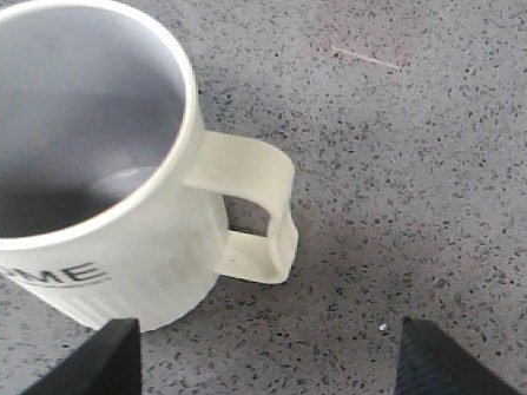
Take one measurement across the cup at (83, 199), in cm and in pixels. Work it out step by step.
True span ≈ 8.3 cm
Edge pixels: (29, 290), (179, 44)
Apparent span = √((179 - 29)² + (290 - 44)²) = 288 px
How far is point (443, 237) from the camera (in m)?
0.24
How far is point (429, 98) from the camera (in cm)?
26.9
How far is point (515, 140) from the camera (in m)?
0.26
